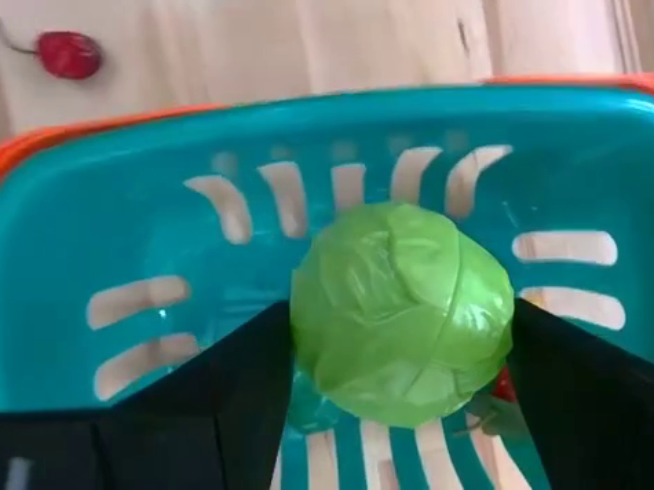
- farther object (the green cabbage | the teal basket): the teal basket
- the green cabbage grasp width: 5 cm
